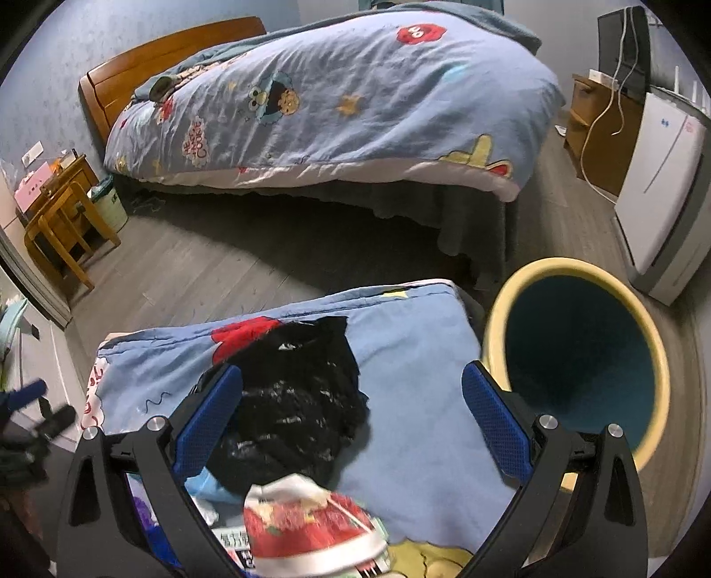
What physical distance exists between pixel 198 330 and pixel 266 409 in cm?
16.4

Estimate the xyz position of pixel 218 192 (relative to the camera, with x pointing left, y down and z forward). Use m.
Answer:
(0.439, -0.324, 0.782)

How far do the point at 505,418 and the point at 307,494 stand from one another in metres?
0.14

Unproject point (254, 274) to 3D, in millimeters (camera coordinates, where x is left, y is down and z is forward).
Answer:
(251, -43, 678)

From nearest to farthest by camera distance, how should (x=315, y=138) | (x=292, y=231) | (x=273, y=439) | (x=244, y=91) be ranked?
(x=273, y=439) → (x=315, y=138) → (x=244, y=91) → (x=292, y=231)

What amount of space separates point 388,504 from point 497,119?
36.8cm

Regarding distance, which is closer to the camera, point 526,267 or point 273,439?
point 273,439

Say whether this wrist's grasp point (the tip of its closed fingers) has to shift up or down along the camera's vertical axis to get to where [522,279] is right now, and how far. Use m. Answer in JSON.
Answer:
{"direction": "up", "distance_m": 0.049}

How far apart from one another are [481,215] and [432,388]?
313mm

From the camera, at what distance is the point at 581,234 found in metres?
0.64

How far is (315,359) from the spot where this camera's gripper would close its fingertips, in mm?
55

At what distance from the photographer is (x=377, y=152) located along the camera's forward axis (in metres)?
0.33

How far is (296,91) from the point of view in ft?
1.33

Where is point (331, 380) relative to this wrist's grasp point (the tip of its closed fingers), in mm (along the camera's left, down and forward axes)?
(15, 25, 52)

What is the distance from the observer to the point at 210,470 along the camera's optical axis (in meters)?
0.16

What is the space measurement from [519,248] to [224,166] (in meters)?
0.81

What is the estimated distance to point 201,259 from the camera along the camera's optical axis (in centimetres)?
75.1

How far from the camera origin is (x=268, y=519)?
0.14 metres

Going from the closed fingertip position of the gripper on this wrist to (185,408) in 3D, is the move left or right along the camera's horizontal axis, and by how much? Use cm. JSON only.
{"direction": "left", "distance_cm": 5.6}

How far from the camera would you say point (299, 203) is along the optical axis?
2.758 ft

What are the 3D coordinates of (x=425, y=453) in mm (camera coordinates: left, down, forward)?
(-59, 131, 188)

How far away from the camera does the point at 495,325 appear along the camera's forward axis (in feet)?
0.72

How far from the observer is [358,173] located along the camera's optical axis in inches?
14.77

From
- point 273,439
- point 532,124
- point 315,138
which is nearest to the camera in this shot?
point 273,439

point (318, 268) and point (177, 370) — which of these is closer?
point (177, 370)

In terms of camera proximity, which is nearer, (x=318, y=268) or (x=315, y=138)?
(x=315, y=138)

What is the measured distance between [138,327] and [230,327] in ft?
2.00
